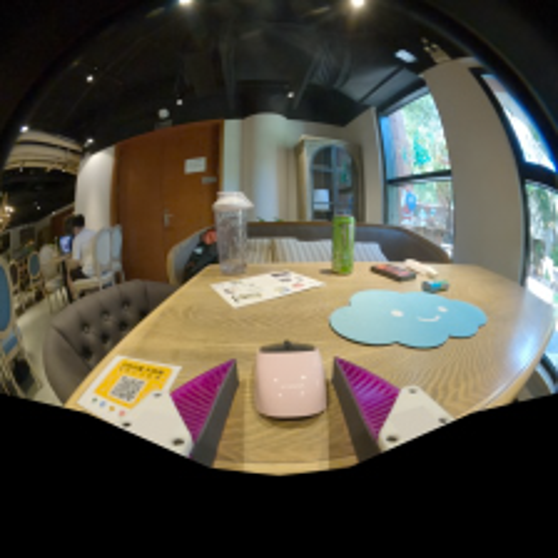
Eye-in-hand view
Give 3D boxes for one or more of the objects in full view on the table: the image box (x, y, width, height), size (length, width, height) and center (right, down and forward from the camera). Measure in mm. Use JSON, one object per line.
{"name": "pink computer mouse", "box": [254, 341, 72, 77], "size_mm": [64, 57, 37], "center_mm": [10, 86, 167]}

